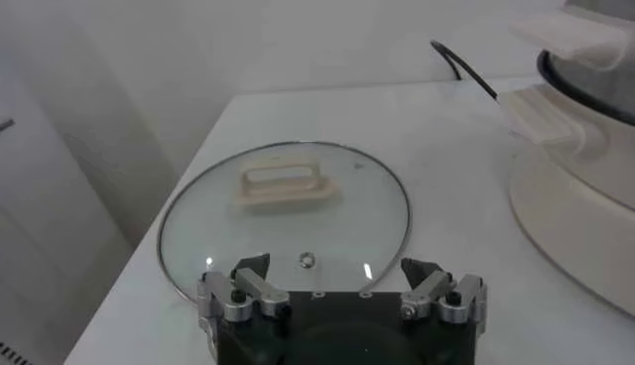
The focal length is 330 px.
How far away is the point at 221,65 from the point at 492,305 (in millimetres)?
583

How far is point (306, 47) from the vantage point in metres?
0.599

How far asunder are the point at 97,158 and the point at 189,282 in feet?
2.058

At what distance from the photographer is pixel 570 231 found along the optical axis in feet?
0.872

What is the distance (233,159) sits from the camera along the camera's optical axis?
459 millimetres

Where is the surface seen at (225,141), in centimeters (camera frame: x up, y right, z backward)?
(6.7, -14.7, -51.3)

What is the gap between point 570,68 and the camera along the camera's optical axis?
24.8cm

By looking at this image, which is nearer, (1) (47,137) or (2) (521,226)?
(2) (521,226)

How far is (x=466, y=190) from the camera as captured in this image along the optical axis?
1.248 ft

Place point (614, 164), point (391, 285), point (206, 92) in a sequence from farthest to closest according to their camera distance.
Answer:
point (206, 92) > point (391, 285) > point (614, 164)

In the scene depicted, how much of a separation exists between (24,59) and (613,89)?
864 mm

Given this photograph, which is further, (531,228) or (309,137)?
(309,137)

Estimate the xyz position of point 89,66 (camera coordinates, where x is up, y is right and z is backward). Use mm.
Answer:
(224, -441, -620)

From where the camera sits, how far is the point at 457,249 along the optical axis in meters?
0.316

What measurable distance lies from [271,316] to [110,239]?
658mm

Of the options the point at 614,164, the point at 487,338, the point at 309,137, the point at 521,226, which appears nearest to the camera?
the point at 614,164

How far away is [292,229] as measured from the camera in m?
0.344

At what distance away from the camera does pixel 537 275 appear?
28.7cm

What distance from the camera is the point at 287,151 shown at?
463 mm

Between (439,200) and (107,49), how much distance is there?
25.04 inches

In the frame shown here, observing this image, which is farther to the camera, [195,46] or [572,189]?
[195,46]

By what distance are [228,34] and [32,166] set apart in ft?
1.263

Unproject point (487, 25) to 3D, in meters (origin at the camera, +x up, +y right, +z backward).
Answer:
(0.281, 0.299, -0.574)
